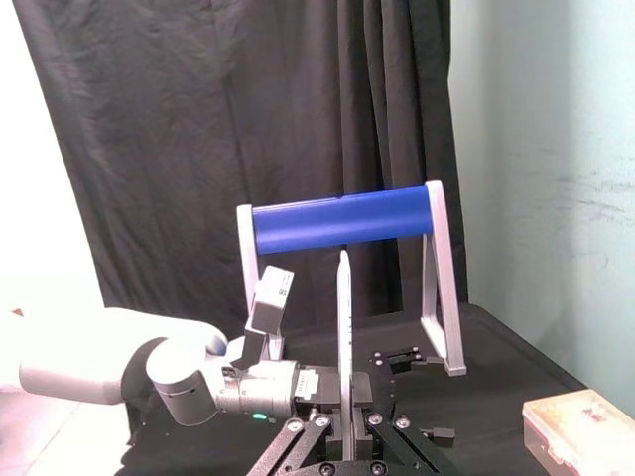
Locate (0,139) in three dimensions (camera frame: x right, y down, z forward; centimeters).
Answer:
(-121.2, -39.7, 146.3)

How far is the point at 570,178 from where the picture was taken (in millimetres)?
850

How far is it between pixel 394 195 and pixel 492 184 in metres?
0.73

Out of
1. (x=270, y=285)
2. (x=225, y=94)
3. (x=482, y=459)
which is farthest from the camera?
(x=225, y=94)

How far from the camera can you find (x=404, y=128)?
34.21 inches

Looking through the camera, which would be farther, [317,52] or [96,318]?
[317,52]

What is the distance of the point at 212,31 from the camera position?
1.19m

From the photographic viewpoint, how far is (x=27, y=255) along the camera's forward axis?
1.57m

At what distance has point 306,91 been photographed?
1.16 metres

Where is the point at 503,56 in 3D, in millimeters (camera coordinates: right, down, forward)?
(474, -491, 1009)

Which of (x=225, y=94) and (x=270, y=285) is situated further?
(x=225, y=94)

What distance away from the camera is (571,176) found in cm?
84.2

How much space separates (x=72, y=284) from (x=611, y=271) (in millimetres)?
1758

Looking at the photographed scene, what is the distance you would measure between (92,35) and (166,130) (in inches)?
15.94

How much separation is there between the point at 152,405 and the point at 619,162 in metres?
0.92

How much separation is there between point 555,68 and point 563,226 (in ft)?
1.14

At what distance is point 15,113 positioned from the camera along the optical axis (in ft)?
4.67

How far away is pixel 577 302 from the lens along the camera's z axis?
891mm

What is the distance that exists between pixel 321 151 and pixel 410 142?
1.158 ft

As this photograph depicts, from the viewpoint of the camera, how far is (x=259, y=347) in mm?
340

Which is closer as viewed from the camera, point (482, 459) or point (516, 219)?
point (482, 459)

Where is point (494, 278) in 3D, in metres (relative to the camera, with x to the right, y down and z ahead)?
(0.557, 0.109, 1.252)

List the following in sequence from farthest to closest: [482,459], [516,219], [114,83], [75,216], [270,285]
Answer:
[75,216] → [114,83] → [516,219] → [482,459] → [270,285]
